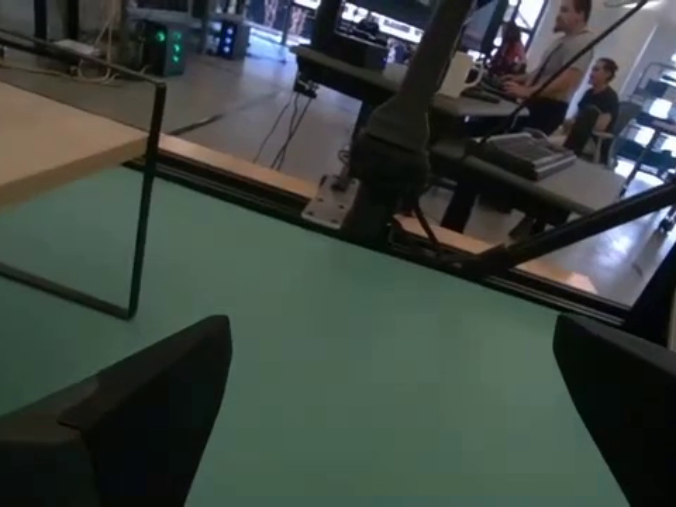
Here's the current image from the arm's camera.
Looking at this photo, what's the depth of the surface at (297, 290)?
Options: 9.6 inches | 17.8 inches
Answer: 17.8 inches
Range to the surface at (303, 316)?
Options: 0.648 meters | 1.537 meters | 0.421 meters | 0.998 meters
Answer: 0.421 meters
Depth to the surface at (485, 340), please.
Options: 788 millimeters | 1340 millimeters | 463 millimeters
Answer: 463 millimeters
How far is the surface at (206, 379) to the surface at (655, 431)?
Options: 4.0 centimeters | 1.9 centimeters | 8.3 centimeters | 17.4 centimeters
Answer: 8.3 centimeters
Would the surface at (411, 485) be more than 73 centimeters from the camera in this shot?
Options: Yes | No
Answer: No
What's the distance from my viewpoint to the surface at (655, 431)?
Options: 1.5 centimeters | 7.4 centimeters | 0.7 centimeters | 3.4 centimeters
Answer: 7.4 centimeters
